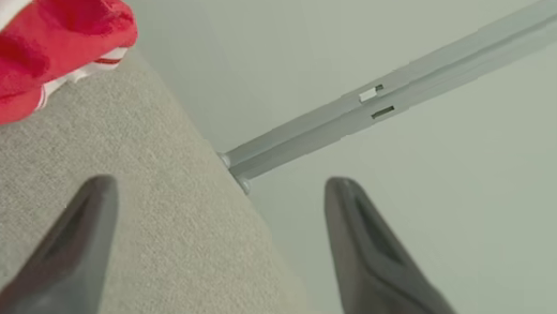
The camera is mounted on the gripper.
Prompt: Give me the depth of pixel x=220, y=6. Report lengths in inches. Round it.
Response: 26 in

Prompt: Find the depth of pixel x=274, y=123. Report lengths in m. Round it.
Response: 0.80 m

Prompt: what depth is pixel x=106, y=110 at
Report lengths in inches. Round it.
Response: 11 in

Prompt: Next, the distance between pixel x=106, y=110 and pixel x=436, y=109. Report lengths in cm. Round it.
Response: 58 cm

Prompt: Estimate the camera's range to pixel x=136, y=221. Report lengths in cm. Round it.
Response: 27 cm

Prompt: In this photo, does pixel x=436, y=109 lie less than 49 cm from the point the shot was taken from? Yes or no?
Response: No

